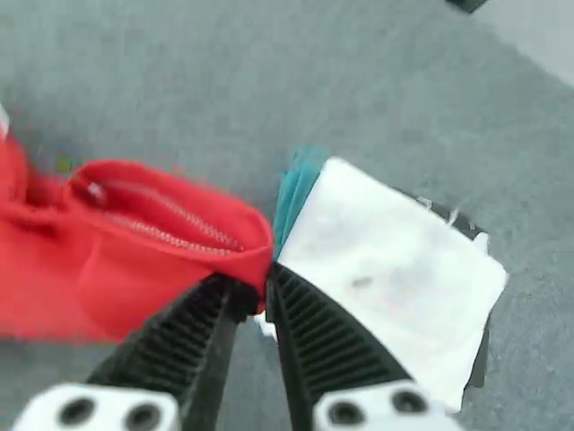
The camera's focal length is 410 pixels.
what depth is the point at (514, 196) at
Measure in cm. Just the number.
41.4
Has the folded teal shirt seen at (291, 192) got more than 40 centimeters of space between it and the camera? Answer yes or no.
no
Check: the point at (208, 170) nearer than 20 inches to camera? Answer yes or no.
yes
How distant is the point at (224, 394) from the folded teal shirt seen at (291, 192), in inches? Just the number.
6.3
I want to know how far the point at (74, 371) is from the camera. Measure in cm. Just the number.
26.9
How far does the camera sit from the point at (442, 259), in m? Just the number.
0.309
